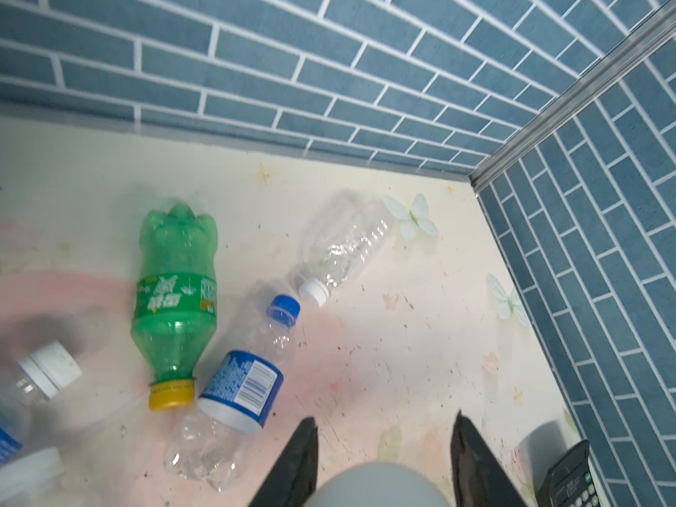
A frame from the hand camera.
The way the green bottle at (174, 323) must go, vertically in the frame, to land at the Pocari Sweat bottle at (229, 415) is down.
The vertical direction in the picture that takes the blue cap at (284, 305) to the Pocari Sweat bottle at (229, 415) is down.
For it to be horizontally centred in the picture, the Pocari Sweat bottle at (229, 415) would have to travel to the right.
